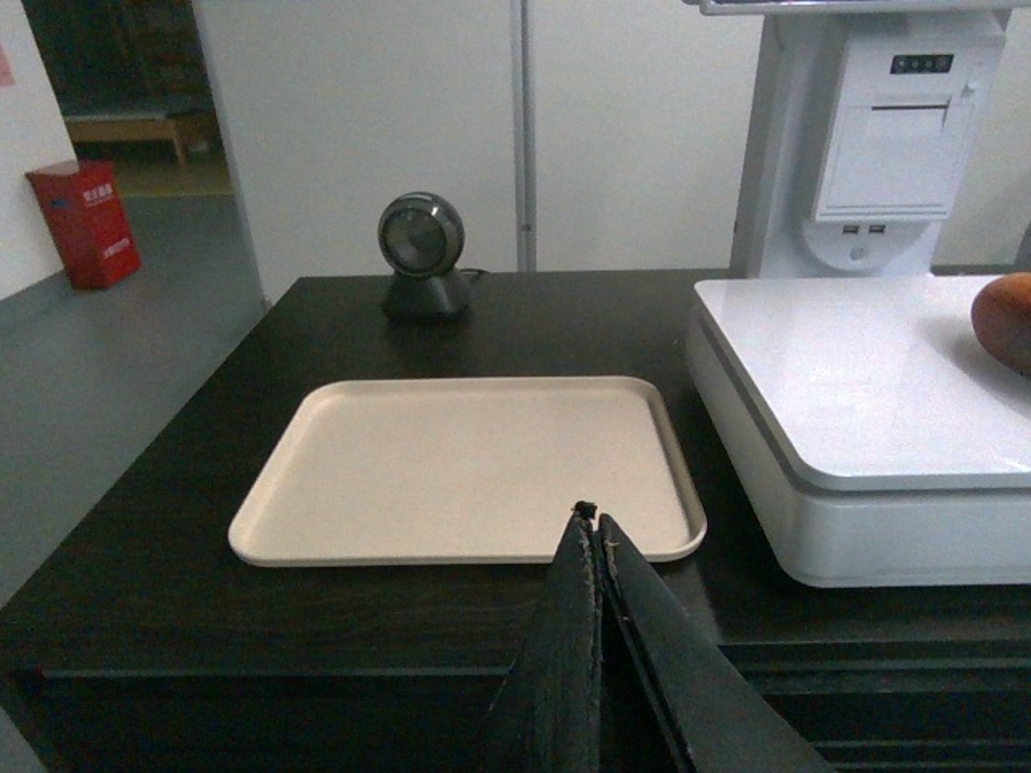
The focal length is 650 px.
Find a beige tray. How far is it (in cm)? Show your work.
Position in the image: (442, 471)
Edge pixels: (262, 474), (686, 468)
Size in pixels = sqrt((686 - 262)^2 + (474 - 468)^2) = 424 px
True size: about 30.2 cm
Distance from the camera = focal length * true size / size in pixels = 650 * 30.2 / 424 = 46.3 cm
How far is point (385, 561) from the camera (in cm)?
39.2
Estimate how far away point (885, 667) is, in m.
0.339
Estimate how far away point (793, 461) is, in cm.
34.0
